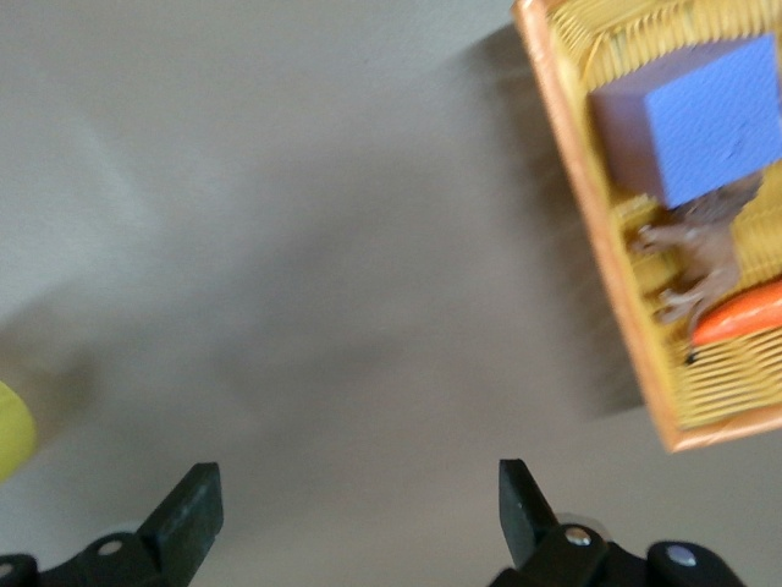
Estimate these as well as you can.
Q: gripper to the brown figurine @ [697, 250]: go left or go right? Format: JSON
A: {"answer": "right"}
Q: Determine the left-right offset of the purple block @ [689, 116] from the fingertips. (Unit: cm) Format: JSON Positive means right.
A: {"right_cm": 15.3}
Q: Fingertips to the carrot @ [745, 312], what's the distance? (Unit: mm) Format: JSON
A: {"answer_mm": 287}
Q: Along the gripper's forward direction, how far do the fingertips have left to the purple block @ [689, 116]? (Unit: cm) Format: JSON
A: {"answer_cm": 7.6}
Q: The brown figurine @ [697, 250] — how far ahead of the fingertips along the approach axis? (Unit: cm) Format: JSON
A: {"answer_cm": 12.9}
